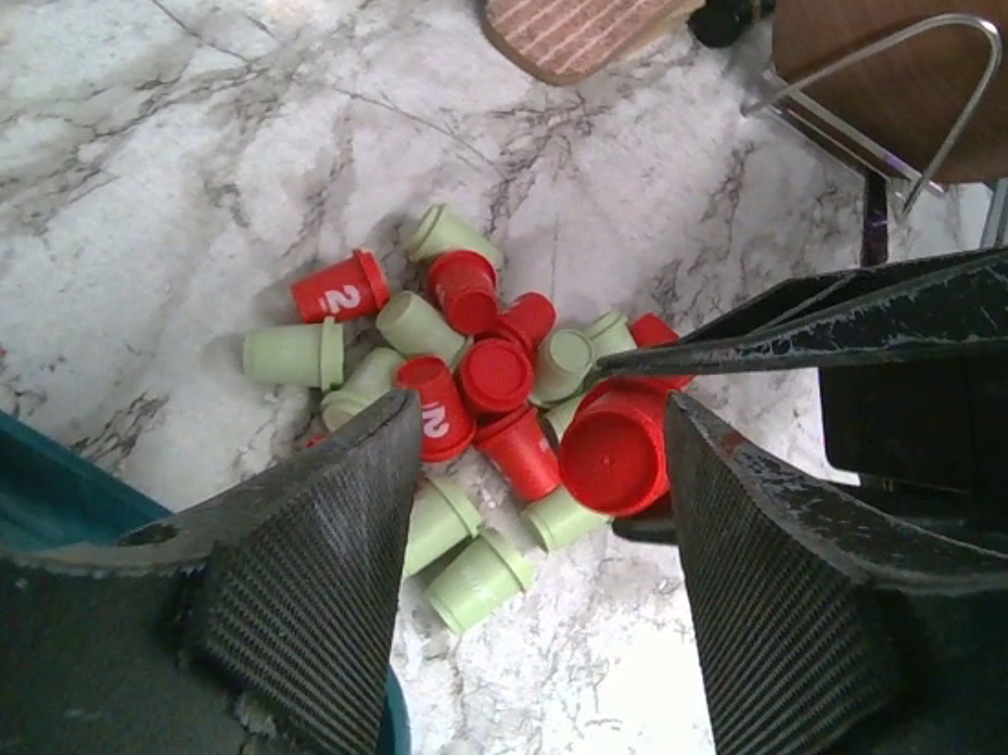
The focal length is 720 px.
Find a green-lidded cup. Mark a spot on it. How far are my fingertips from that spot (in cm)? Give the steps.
Where the fingertips would meet: at (518, 405), depth ≈ 15.0 cm
Green-lidded cup: at (489, 573), depth ≈ 31.5 cm
Ahead = object depth - fingertip depth = 31.5 - 15.0 = 16.5 cm
Right of the fingertips ≈ -2.0 cm
Down from the fingertips ≈ 9.4 cm
Total distance = √(ahead² + right² + down²) = √(16.5² + (-2.0)² + 9.4²) = 19.1 cm
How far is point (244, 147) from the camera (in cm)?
39.1
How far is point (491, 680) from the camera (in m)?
0.324
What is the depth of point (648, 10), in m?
0.488
